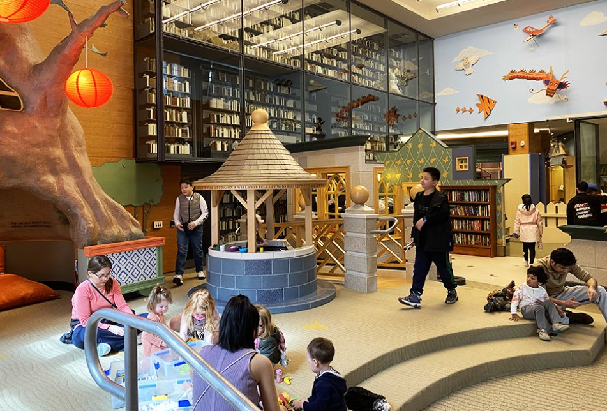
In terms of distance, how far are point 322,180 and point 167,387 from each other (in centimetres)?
342

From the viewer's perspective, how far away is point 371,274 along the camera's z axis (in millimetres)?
5830

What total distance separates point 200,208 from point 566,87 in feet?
31.2

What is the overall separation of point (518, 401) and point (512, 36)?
11.1m

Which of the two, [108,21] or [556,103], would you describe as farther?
[556,103]

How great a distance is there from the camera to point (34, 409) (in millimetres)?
2928

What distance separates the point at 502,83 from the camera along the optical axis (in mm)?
12144

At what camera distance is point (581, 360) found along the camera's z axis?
420cm

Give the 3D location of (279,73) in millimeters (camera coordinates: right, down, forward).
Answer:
(-511, -2776, 9460)

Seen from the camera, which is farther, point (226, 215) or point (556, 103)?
point (556, 103)

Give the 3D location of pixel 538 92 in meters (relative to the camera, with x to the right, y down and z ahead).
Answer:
(6.00, -2.88, 11.50)

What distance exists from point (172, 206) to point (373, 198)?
12.3 feet

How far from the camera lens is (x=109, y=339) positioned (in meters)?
3.88

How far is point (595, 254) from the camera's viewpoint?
235 inches

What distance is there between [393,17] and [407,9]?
2.25 ft

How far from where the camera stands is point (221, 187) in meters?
5.28

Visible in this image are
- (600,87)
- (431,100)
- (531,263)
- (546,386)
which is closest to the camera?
(546,386)

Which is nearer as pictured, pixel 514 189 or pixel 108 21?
pixel 108 21

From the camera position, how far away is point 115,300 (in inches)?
152

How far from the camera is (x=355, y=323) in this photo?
4.53 meters

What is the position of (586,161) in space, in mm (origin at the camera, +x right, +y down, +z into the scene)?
(5217, -807, 8300)

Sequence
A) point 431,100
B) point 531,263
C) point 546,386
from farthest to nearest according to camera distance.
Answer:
point 431,100 → point 531,263 → point 546,386

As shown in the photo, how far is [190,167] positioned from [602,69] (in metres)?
9.81
